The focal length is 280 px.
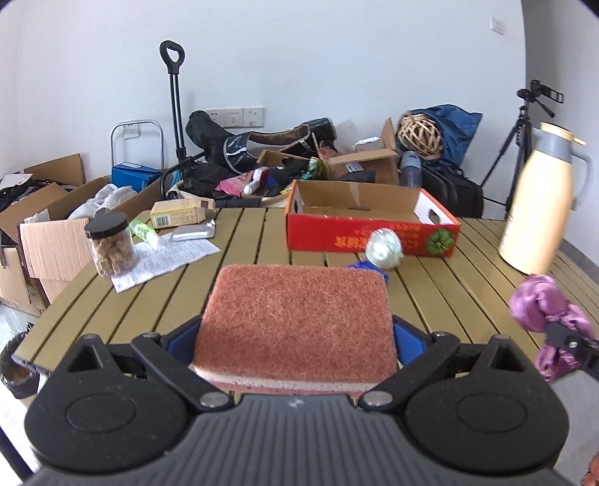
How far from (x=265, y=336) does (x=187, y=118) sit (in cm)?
124.6

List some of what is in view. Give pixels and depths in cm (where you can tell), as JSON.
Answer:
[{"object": "red cardboard box", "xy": [366, 231], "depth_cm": 48.4}, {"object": "crumpled clear wrapper", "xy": [383, 249]}, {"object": "yellow thermos", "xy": [538, 208]}, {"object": "reddish sponge", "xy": [295, 322], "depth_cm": 12.2}]

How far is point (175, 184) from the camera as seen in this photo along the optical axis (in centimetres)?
81.8

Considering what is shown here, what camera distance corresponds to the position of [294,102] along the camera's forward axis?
1081 millimetres

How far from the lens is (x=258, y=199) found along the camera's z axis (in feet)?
2.453

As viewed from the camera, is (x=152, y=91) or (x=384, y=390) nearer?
(x=384, y=390)

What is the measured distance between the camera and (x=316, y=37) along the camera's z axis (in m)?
0.938

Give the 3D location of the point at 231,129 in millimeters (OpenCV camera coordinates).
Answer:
(-289, -526, 1125)

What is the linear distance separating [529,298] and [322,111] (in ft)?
3.686

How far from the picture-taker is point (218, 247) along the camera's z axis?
52.4cm

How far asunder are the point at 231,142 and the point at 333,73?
52.9cm

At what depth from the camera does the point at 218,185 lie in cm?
85.6

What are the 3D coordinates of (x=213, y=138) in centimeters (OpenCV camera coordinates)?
(-33.7, -44.4, 102.5)

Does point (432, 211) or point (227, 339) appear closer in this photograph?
point (227, 339)

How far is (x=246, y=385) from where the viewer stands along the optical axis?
104 mm

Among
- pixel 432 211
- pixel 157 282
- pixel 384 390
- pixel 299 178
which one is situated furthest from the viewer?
pixel 299 178

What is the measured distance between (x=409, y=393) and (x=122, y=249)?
497 mm

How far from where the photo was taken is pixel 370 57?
3.207 feet
